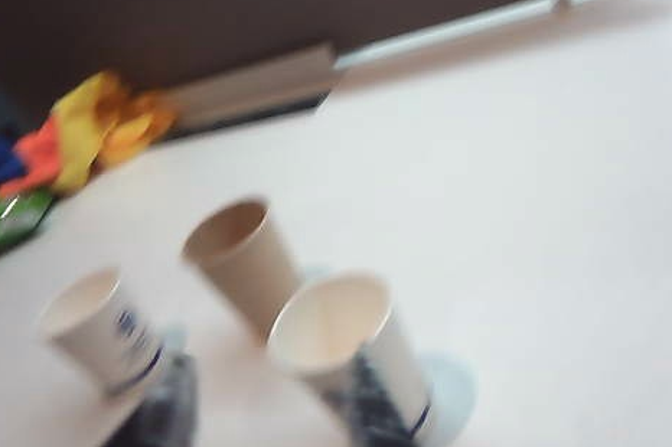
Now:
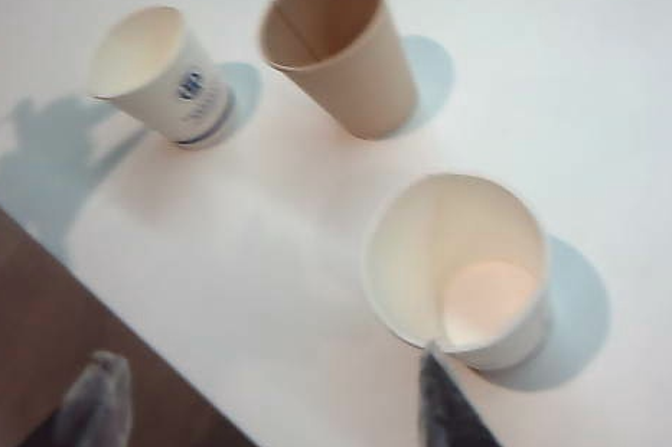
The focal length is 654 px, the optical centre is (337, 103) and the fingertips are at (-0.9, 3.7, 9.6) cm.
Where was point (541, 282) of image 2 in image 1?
[392, 304]
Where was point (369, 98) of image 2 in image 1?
[267, 292]
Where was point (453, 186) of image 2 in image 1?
[331, 291]
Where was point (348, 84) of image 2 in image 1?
[249, 273]
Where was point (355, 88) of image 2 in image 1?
[255, 279]
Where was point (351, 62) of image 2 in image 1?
[250, 249]
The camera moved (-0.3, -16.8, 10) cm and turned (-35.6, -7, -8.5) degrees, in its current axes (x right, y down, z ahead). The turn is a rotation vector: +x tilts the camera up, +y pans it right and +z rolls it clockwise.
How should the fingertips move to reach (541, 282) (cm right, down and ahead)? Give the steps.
In image 1: (392, 304)
Lens distortion: small
Without the rotation = (392, 304) rotated by (35.6, 7, 8.5) degrees = (477, -102)
Disparity in y = -102 - 282 = -384 px
Pixels from centre = -102 - 103 = -205 px
Depth = (focal length * move down - pixels from centre * move ahead) / disparity = (654 * (-16.8) - (-205) * 10) / (-384) = (-10987.2 - (-2050)) / (-384) = -8937.2 / (-384) = 23.3 cm
Right of the camera = (x - centre x) * depth / focal length = (541 - 337) * 23.3 / 654 = 7.3 cm
Down from the camera = (y - centre y) * depth / focal length = (282 - 103) * 23.3 / 654 = 6.4 cm
Offset = (right, down, depth) - fingertips = (7.3, 6.4, 23.3) - (-0.9, 3.7, 9.6) = (8.2, 2.7, 13.7) cm
Between the fingers? no
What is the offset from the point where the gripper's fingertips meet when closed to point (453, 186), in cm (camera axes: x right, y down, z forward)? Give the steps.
In image 1: (331, 291)
Lens distortion: small
Without the rotation = (331, 291) rotated by (35.6, 7, 8.5) degrees = (417, -125)
Disparity in y = -125 - 186 = -311 px
Pixels from centre = -125 - 103 = -228 px
Depth = (focal length * move down - pixels from centre * move ahead) / disparity = (654 * (-16.8) - (-228) * 10) / (-311) = (-10987.2 - (-2280)) / (-311) = -8707.2 / (-311) = 28.0 cm
Right of the camera = (x - centre x) * depth / focal length = (453 - 337) * 28.0 / 654 = 5.0 cm
Down from the camera = (y - centre y) * depth / focal length = (186 - 103) * 28.0 / 654 = 3.6 cm
Offset = (right, down, depth) - fingertips = (5.0, 3.6, 28.0) - (-0.9, 3.7, 9.6) = (5.9, -0.1, 18.4) cm
Between the fingers? no
